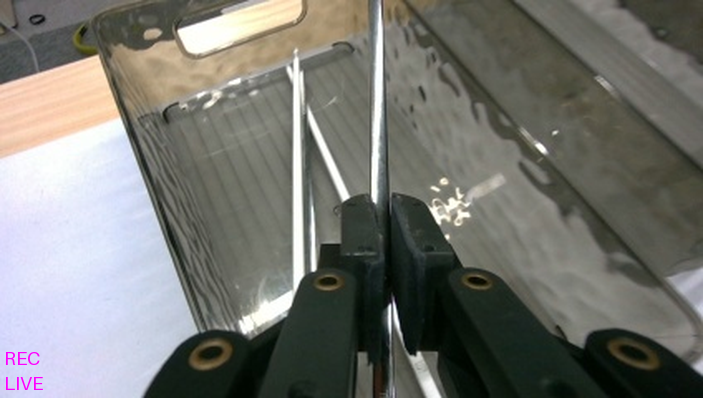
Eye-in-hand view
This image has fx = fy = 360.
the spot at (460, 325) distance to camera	6.3 centimeters
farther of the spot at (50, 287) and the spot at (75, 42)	the spot at (75, 42)
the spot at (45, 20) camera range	116.3 centimeters
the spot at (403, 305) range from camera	8.4 centimeters
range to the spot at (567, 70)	18.6 centimeters
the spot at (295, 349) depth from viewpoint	5.3 centimeters
